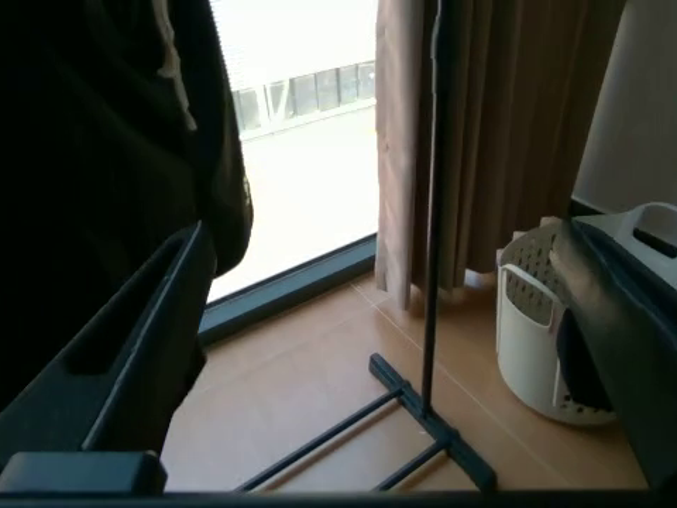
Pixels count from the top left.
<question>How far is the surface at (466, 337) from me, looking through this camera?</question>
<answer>Approximately 1.25 m</answer>
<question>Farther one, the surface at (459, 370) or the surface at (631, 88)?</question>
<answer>The surface at (631, 88)</answer>
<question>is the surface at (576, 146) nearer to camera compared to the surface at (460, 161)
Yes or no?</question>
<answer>No</answer>
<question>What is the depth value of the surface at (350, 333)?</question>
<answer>Approximately 1.29 m</answer>
